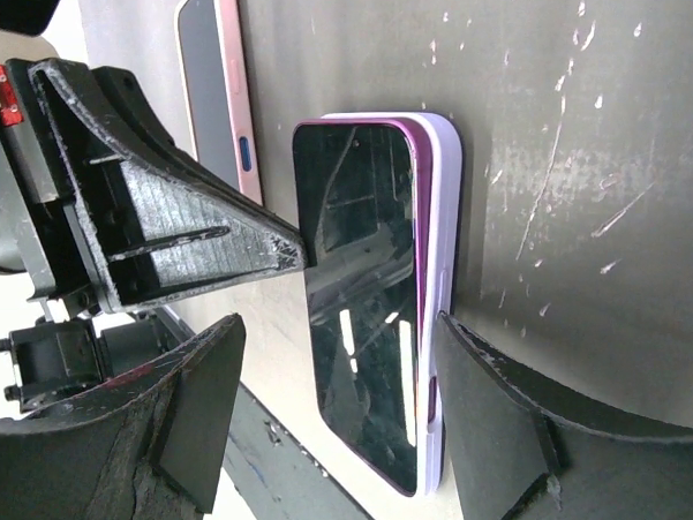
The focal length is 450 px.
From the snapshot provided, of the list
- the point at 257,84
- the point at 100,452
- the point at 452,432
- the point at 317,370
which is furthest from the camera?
the point at 257,84

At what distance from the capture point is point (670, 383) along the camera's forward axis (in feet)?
0.34

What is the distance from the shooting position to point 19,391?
0.41m

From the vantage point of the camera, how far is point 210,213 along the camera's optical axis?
0.19m

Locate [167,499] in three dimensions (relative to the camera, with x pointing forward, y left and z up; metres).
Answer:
(0.084, 0.034, -0.045)

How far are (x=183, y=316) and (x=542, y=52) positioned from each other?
0.43 m

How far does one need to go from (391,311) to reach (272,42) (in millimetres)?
150

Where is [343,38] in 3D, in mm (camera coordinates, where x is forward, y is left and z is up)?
(178, 1, 87)

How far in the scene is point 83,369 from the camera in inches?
17.30

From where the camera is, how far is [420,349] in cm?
14.9

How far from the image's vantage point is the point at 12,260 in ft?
0.63

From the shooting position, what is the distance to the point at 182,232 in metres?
0.19

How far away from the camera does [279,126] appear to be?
0.761 ft

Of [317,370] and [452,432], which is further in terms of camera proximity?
[317,370]

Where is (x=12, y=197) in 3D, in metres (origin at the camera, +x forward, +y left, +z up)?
(0.166, 0.124, 0.023)

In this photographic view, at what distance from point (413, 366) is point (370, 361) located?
0.080 ft

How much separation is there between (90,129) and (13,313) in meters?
0.67

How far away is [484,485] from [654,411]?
0.05m

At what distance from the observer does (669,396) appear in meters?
0.10

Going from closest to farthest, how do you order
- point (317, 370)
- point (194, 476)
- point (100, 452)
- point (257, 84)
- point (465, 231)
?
1. point (100, 452)
2. point (194, 476)
3. point (465, 231)
4. point (317, 370)
5. point (257, 84)

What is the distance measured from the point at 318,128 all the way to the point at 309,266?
0.06m

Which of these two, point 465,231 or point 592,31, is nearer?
point 592,31

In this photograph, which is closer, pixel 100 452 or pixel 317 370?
pixel 100 452
